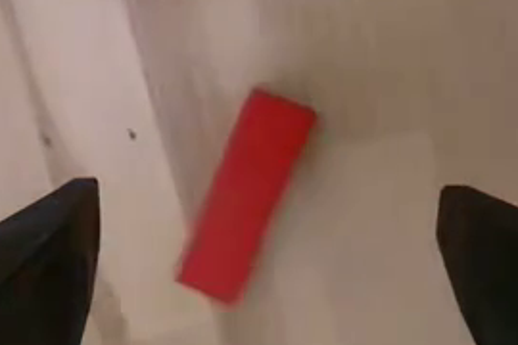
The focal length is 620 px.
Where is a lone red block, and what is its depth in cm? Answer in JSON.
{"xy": [248, 194], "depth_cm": 22.3}
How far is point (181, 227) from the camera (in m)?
0.245
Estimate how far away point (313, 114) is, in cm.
22.4
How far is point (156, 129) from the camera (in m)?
0.242
